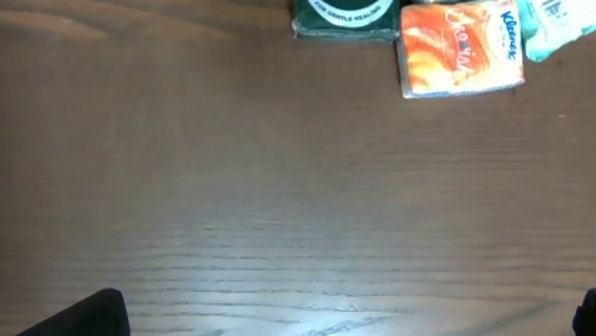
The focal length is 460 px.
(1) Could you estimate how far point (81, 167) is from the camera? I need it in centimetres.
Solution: I'd estimate 29.3 centimetres.
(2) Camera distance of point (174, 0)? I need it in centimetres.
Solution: It's about 28.8 centimetres away.
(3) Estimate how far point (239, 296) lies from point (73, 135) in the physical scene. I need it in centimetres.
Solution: Roughly 14.1 centimetres.
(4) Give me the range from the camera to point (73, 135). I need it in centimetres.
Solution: It's roughly 29.2 centimetres from the lens.
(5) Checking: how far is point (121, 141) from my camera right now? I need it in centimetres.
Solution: Roughly 29.3 centimetres from the viewpoint.
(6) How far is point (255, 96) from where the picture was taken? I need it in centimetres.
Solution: Point (255, 96) sits about 29.2 centimetres away.
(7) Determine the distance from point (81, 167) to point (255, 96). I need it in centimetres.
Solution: Looks like 11.2 centimetres.
